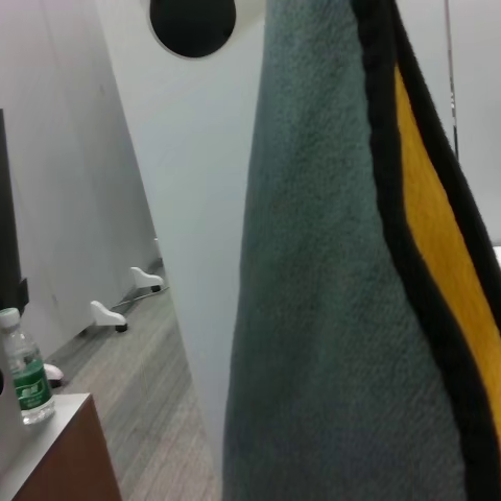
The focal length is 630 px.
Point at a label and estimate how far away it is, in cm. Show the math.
Location: (30, 383)
Opposite edges: (26, 367), (38, 406)
Size in the image = √((38 - 26)² + (406 - 367)²) = 41 px
Actual size ≈ 6.0 cm
Distance from the camera = focal length × actual size / size in the image = 630 × 6.0 / 41 = 92.2 cm
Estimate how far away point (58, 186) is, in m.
2.210
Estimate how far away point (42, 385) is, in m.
0.905
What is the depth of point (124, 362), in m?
2.111
